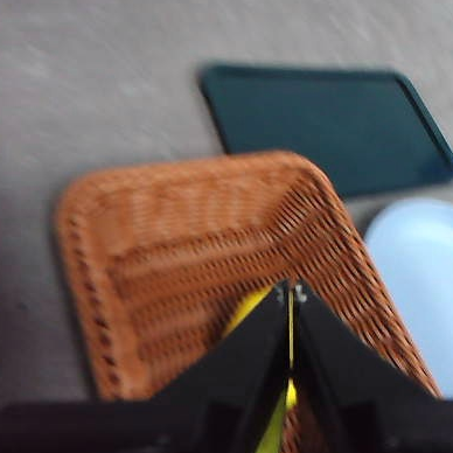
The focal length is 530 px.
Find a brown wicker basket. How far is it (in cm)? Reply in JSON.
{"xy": [167, 243], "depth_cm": 38.1}
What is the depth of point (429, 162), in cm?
57.4
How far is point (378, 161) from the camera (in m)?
0.540
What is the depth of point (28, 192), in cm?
37.1
